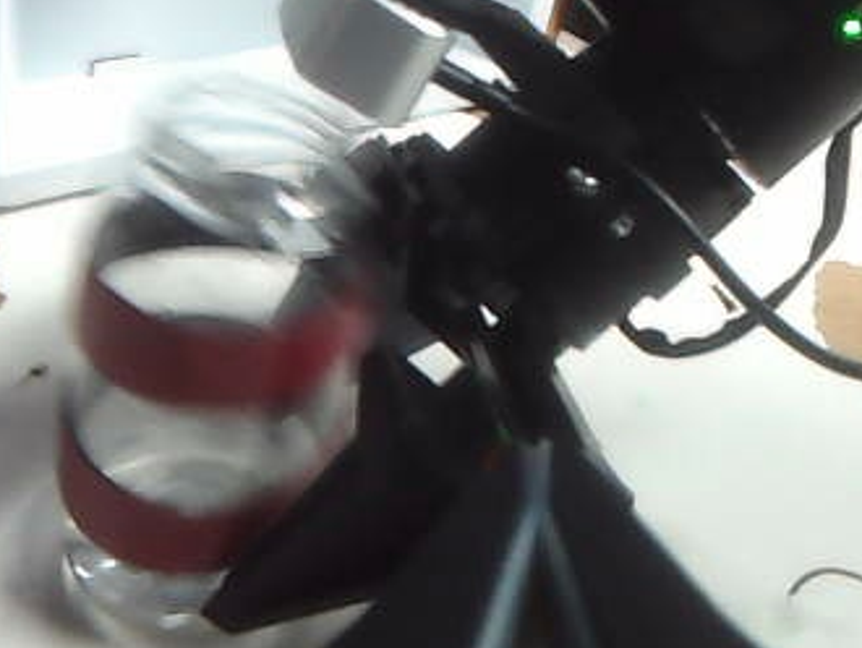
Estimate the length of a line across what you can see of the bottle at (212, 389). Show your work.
True size ≈ 14.4 cm
Endpoints: (172, 633), (264, 82)
Apparent size = √((264 - 172)² + (633 - 82)²) = 559 px
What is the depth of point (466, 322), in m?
0.276
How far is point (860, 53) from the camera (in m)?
0.264
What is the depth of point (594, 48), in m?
0.276
